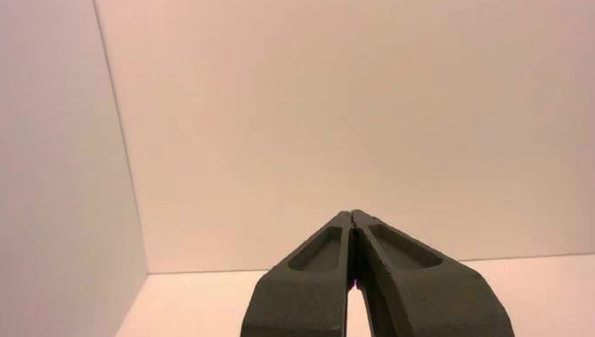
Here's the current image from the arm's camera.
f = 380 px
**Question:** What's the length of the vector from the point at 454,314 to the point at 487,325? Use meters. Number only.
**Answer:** 0.006

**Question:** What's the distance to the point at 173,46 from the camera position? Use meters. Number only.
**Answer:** 0.554

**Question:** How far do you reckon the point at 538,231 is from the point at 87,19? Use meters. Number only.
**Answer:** 0.803

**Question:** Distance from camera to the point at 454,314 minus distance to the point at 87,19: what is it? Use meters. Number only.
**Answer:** -0.461

